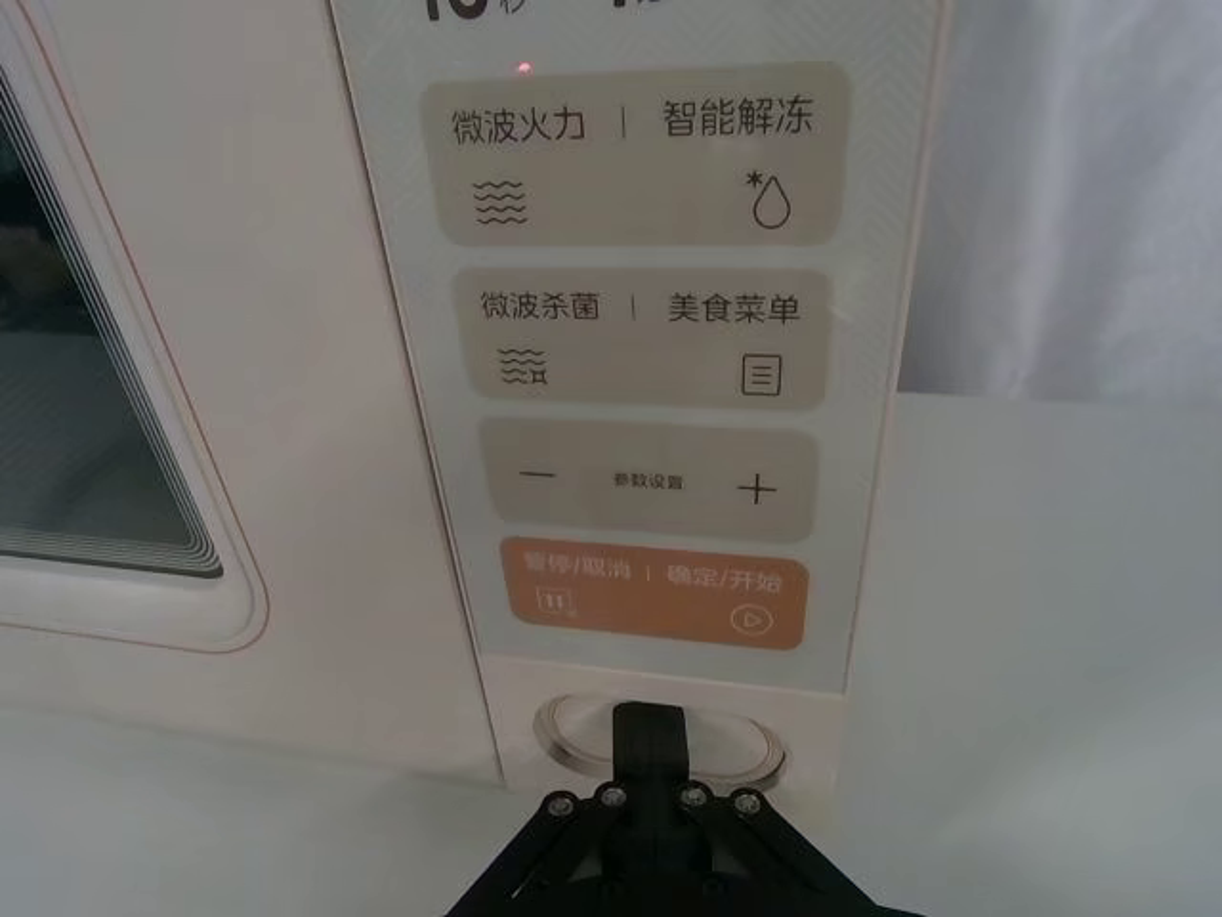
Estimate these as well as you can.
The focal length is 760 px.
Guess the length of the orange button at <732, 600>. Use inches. 2.3
